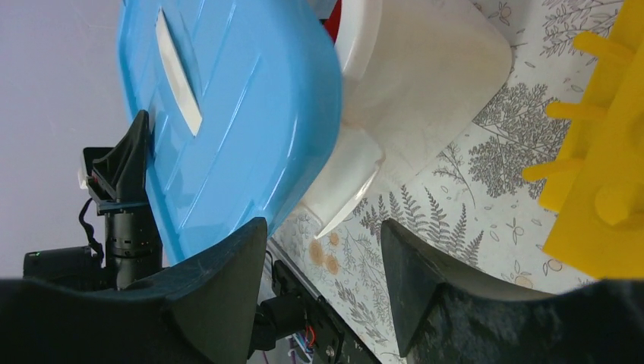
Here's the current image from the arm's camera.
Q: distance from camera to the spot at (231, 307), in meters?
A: 0.095 m.
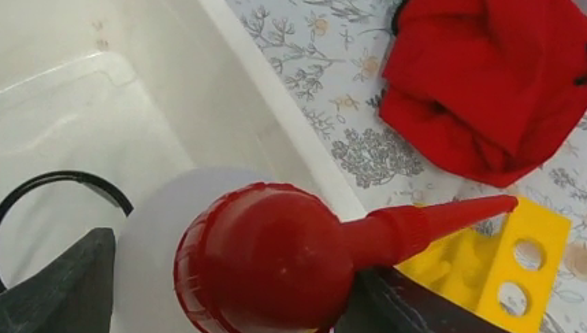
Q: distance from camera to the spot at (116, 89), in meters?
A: 0.472 m.
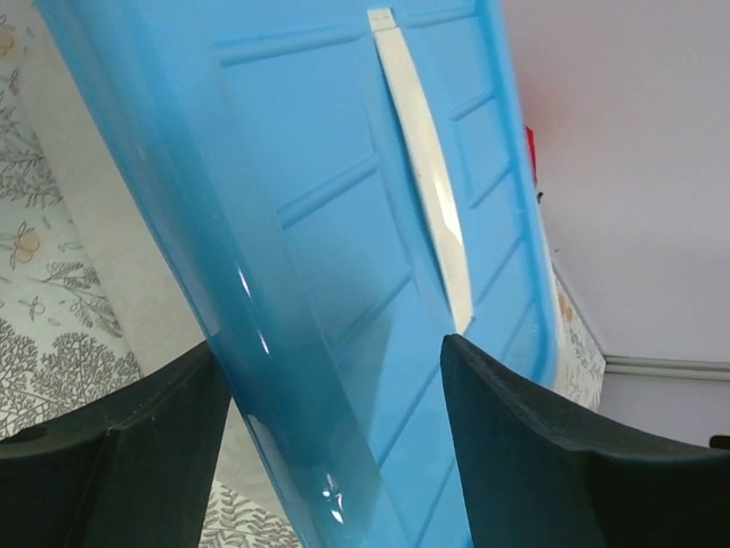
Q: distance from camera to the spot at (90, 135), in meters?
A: 0.277 m.
